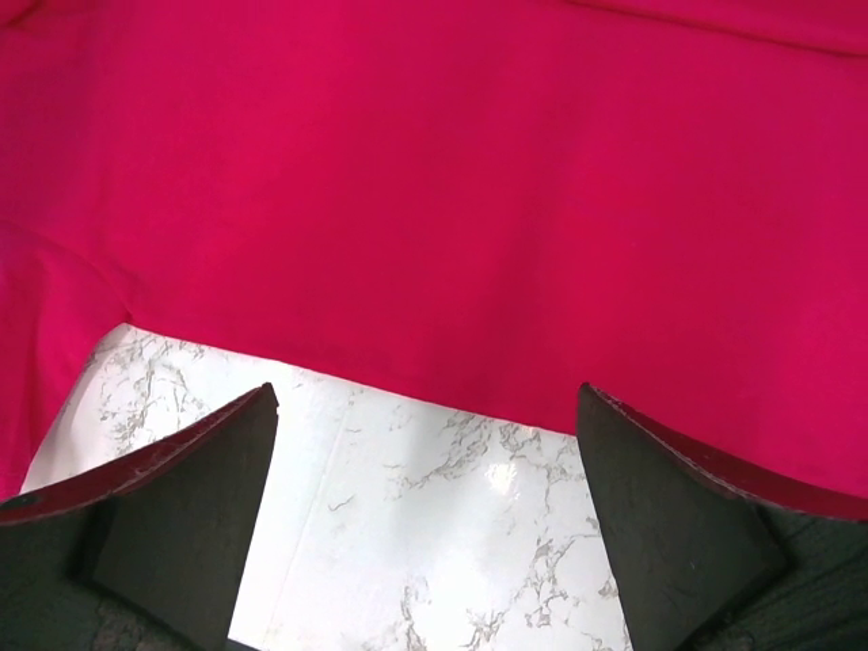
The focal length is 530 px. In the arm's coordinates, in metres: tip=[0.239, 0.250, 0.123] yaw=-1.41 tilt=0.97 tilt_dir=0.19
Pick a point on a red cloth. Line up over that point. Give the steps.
Red cloth: at (483, 206)
Where the gripper would land: (434, 391)
Offset right in the picture ≈ 0.025 m
Offset up in the picture ≈ 0.091 m
Picture right, in the arm's axes = (cos(yaw), sin(yaw)) = (cos(-1.41), sin(-1.41)) = (0.160, -0.987)
Picture up, in the arm's axes = (-sin(yaw), cos(yaw)) = (0.987, 0.160)
Move = offset right * picture right + offset up * picture up = 0.025 * (0.160, -0.987) + 0.091 * (0.987, 0.160) = (0.094, -0.010) m
Target = tip + move = (0.239, 0.250) + (0.094, -0.010) = (0.333, 0.240) m
Length of the move = sqrt(0.094^2 + (-0.010)^2) = 0.095 m
Lined up before moving (within 0.02 m)? 0.095 >= 0.02, so no
